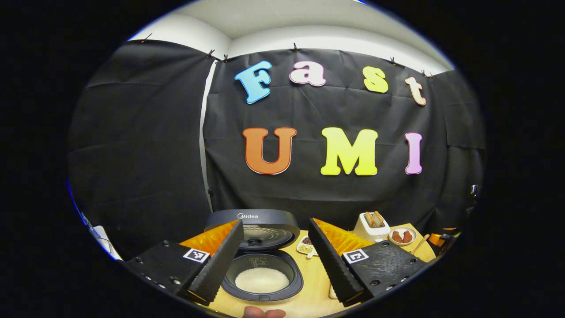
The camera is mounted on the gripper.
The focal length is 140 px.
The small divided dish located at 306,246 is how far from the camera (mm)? 506 millimetres
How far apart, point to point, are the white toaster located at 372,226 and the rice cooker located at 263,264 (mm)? 442 millimetres
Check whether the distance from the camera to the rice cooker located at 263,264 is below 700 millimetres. yes
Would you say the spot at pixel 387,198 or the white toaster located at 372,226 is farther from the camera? the spot at pixel 387,198
